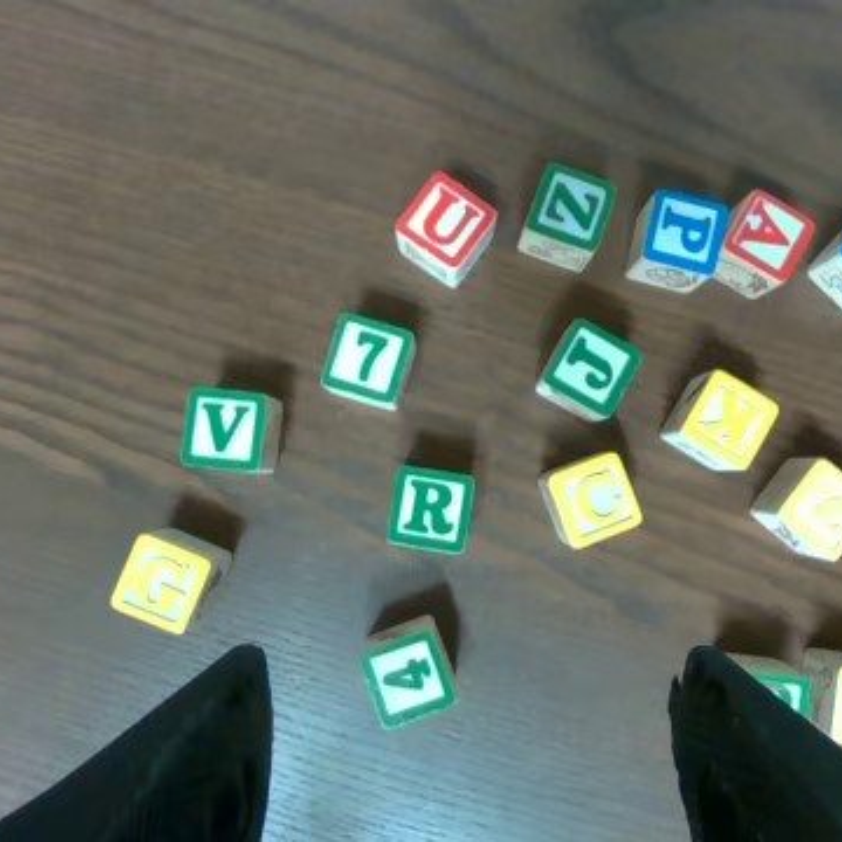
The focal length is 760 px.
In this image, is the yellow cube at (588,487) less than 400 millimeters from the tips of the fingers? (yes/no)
Yes
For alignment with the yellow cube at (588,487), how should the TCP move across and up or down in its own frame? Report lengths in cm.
4.7 centimeters to the right / 7.9 centimeters down
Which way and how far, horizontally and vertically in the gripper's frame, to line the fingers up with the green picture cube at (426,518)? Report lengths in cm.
1.5 centimeters to the left / 8.8 centimeters down
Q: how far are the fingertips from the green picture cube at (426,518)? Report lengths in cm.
19.4 centimeters
